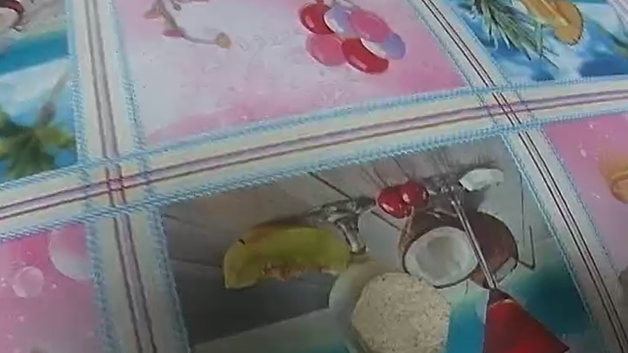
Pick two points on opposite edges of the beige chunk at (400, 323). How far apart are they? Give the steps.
Actual size ≈ 2.5 cm
Edges: (357, 302), (445, 346)
Size in pixels = √((445 - 357)² + (346 - 302)²) = 98 px
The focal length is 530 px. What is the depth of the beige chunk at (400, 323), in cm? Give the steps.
Depth = focal length · actual size / size in pixels = 530 · 2.5 / 98 = 13.5 cm
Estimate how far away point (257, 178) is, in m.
0.16
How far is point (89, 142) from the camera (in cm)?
16.9
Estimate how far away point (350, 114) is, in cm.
17.6
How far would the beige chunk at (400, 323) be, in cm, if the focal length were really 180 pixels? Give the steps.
Depth = focal length · actual size / size in pixels = 180 · 2.5 / 98 = 4.6 cm
